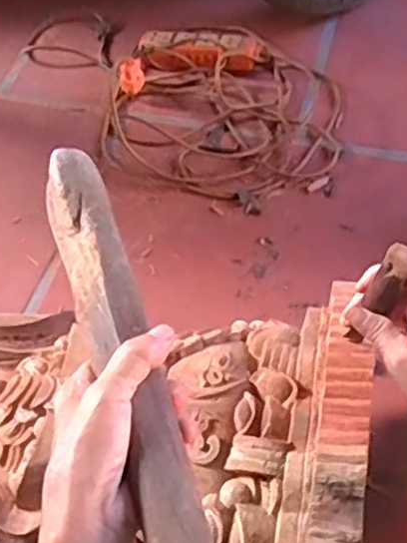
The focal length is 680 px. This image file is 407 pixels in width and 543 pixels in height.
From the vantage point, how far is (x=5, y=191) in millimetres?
1028

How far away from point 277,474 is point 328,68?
0.806 meters

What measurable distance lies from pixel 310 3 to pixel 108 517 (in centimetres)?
103.8

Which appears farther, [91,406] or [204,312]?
[204,312]

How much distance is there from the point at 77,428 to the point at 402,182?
782 mm

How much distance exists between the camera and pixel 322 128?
1.075 metres

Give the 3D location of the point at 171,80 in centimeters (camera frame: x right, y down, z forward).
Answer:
(-5.4, -31.5, 115.7)

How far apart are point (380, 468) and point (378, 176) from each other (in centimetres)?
45.1

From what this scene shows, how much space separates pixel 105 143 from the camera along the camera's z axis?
107.1 centimetres

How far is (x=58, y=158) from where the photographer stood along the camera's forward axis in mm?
494

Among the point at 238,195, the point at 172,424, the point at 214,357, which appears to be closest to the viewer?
the point at 172,424

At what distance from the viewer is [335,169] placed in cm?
102.9

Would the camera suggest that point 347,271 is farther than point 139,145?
No

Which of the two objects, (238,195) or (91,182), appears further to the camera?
(238,195)

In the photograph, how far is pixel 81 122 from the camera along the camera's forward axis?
111.3 cm

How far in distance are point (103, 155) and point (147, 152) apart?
6.9 centimetres

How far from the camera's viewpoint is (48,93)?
1.174 meters

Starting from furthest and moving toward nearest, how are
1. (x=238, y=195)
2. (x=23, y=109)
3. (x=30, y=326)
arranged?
(x=23, y=109), (x=238, y=195), (x=30, y=326)

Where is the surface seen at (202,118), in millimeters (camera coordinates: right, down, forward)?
(-2, -246, 1121)

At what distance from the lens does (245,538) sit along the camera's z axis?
1.725 ft

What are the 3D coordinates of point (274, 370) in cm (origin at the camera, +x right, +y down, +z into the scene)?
(6.5, 9.0, 60.8)

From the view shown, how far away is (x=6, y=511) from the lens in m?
0.607

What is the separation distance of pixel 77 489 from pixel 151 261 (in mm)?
627
